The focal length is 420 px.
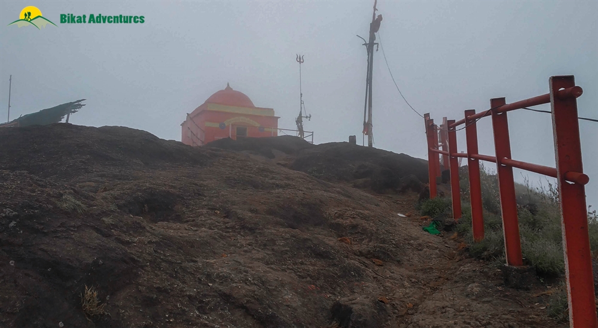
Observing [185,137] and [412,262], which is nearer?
[412,262]

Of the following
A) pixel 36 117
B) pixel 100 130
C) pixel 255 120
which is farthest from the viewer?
pixel 255 120

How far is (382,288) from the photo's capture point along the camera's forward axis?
12.9 feet

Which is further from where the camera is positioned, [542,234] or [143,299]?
[542,234]

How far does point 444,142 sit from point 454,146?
568 cm

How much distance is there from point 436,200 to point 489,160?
315cm

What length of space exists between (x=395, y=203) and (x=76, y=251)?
6.62 metres

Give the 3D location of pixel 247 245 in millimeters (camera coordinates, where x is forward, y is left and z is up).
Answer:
(4113, 501, -794)

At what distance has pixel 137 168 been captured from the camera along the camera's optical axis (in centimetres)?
703

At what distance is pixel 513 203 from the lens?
3723mm

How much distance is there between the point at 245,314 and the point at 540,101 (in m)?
2.55

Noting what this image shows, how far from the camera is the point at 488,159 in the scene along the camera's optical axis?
414cm

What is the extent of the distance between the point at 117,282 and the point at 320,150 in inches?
484

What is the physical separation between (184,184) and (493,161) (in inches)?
151

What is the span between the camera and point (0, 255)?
2.57 meters

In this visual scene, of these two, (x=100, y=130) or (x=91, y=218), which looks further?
(x=100, y=130)

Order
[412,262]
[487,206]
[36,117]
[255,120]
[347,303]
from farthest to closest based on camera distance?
1. [255,120]
2. [36,117]
3. [487,206]
4. [412,262]
5. [347,303]

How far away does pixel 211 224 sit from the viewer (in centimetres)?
451

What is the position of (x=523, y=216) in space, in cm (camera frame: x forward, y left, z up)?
(514, -275, -64)

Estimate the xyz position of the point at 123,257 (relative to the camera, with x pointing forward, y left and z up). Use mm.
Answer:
(2990, 1250, -662)

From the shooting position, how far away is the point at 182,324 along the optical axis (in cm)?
264

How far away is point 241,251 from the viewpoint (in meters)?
3.95

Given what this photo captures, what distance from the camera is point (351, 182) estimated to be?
35.2 ft
